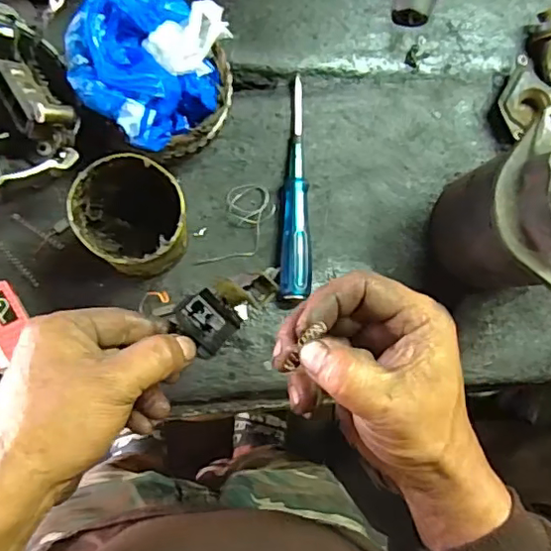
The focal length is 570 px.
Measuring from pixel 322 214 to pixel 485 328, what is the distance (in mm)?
186

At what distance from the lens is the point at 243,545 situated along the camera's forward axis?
29.3 centimetres

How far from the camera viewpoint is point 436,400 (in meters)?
0.272

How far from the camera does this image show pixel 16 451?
275 mm

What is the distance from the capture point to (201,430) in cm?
122.1

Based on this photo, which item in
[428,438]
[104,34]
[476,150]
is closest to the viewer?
[428,438]

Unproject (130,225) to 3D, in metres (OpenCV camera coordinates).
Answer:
(-0.119, -0.038, 0.485)

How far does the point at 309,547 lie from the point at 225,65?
14.18 inches

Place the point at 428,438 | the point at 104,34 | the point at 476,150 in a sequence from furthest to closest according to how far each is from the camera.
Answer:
the point at 476,150 → the point at 104,34 → the point at 428,438

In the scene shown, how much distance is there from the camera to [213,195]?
0.515 meters

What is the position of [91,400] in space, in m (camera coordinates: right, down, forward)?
(-0.092, 0.065, 0.287)

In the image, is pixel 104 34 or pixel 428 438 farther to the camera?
pixel 104 34

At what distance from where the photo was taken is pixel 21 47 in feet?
1.448

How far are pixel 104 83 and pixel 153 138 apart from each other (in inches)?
1.90

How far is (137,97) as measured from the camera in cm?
42.7

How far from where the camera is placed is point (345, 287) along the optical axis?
291 mm

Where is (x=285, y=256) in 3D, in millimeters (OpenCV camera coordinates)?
(10, -14, 501)

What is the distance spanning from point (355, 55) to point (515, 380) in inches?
13.15

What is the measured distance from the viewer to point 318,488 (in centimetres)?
61.1

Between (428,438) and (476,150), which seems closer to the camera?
(428,438)

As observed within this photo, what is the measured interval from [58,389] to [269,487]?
1.147ft

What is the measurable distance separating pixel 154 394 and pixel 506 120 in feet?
1.308
